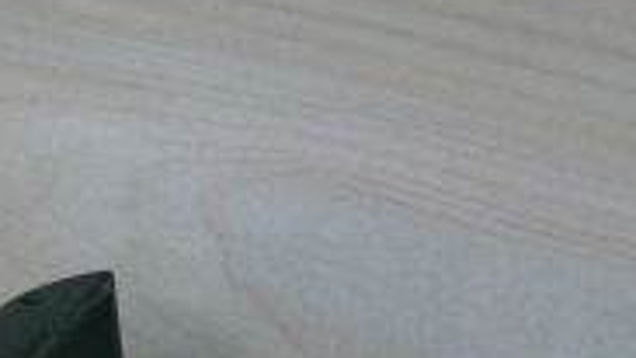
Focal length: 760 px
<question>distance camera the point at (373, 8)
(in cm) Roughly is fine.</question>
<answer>14 centimetres</answer>
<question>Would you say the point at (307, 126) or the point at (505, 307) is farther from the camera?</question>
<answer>the point at (307, 126)</answer>
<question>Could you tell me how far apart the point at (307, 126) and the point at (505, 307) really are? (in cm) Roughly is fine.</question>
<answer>4 centimetres</answer>
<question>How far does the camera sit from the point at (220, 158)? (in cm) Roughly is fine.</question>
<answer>12 centimetres</answer>
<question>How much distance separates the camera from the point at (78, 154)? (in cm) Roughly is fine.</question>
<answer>12 centimetres</answer>
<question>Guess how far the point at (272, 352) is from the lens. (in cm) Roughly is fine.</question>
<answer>10 centimetres</answer>
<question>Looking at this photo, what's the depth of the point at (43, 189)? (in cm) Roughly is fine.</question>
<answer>12 centimetres</answer>
